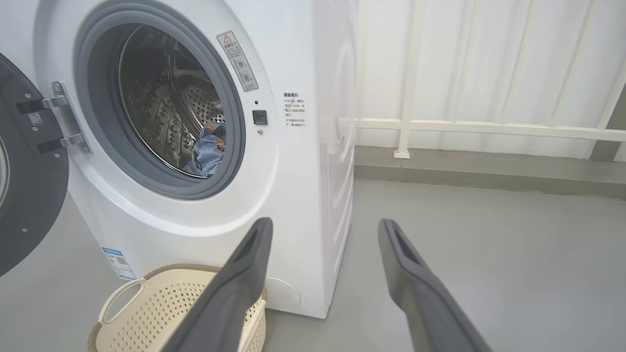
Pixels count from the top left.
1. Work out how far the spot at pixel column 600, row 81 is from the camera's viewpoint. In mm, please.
1055
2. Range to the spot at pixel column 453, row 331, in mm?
60
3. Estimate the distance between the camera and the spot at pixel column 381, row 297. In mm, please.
672
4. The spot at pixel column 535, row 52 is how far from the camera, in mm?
1105
